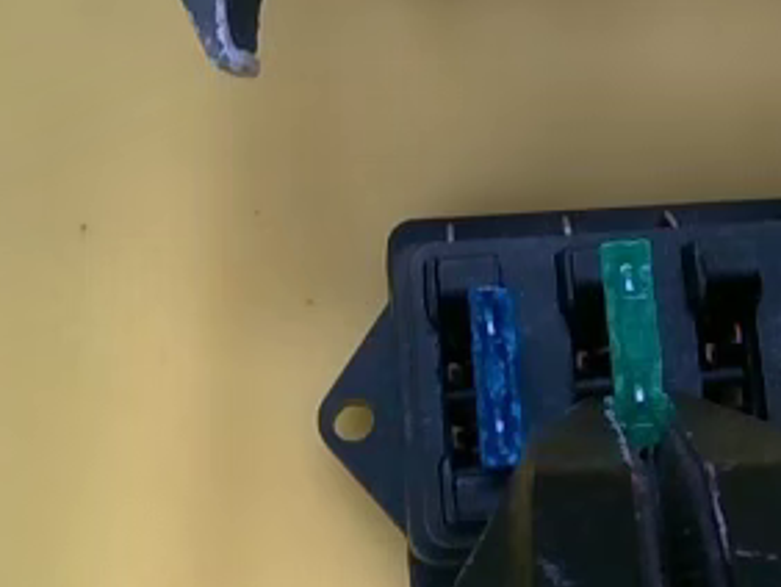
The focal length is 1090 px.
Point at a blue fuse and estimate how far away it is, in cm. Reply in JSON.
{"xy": [491, 303], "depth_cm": 12.0}
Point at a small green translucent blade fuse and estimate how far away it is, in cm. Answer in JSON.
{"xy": [627, 261], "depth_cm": 11.0}
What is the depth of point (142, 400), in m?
0.136
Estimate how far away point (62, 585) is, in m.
0.131
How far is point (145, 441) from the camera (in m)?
0.135
